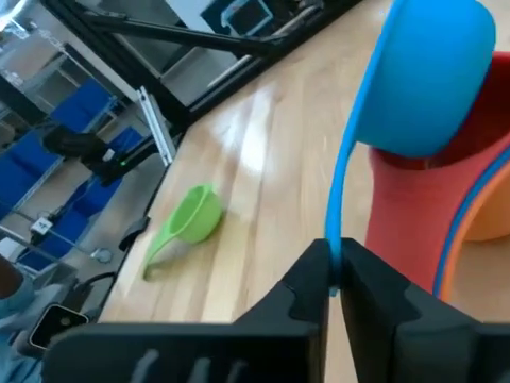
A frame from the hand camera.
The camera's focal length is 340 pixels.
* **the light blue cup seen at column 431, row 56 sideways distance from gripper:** 0.031 meters right
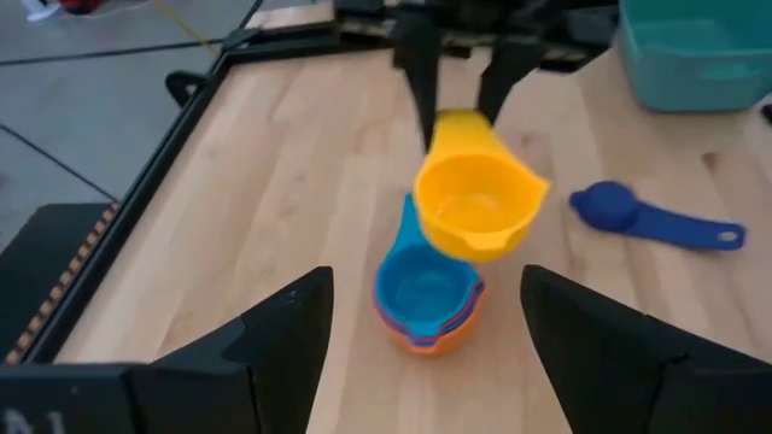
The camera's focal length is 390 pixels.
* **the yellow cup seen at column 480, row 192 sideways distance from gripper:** 0.043 meters right
